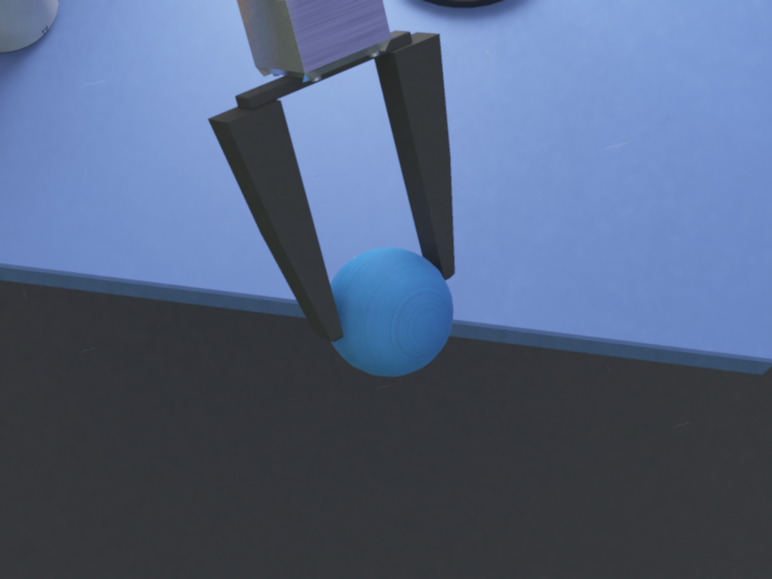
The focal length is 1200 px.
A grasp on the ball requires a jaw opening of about 5.8 cm.
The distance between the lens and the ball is 58.4 cm.
